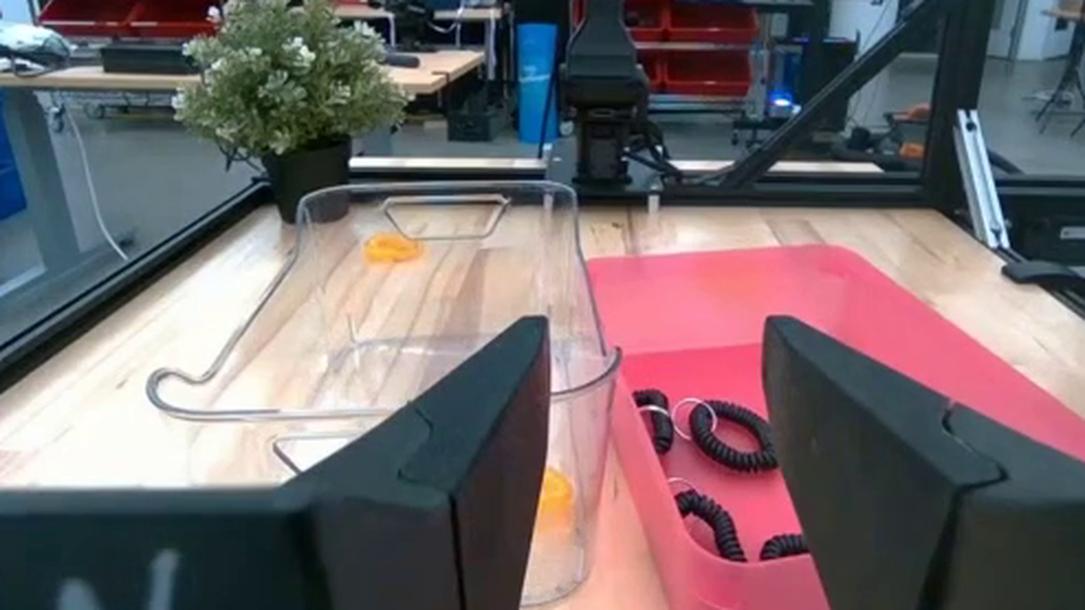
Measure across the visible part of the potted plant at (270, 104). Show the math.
Real span ≈ 15.3 cm
Edge pixels: (225, 150), (344, 29)
Span in the image = √((344 − 225)² + (150 − 29)²) = 170 px
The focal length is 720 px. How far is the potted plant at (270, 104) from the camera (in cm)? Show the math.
Depth = focal length × real span / span in the image = 720 × 15.3 / 170 = 64.8 cm
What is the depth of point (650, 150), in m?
0.79
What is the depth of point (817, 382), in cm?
8.6
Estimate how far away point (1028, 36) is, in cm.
386.2
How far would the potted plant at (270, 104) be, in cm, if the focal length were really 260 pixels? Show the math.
Depth = focal length × real span / span in the image = 260 × 15.3 / 170 = 23.4 cm
